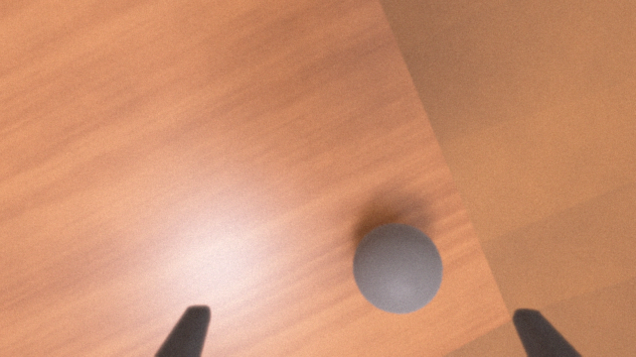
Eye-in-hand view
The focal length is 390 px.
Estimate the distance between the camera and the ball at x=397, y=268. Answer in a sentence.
The ball at x=397, y=268 is at a depth of 0.155m.

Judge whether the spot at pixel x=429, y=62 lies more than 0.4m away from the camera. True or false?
false

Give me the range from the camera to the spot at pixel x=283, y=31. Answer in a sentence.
The depth of the spot at pixel x=283, y=31 is 0.167m.

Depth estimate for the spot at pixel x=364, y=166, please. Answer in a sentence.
The spot at pixel x=364, y=166 is at a depth of 0.183m.

